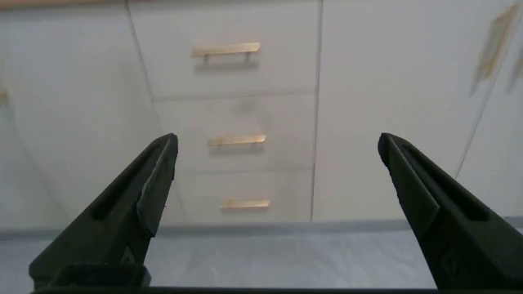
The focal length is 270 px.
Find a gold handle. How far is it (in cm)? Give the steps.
Position in the image: (246, 48)
Edges: (192, 52), (259, 47)
Size in pixels = sqrt((259 - 192)^2 + (52 - 47)^2) = 67 px
True size ≈ 16.2 cm
Depth = focal length * true size / size in pixels = 270 * 16.2 / 67 = 65.3 cm
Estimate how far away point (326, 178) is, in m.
0.861
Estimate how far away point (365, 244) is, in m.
0.957
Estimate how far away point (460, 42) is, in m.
0.640
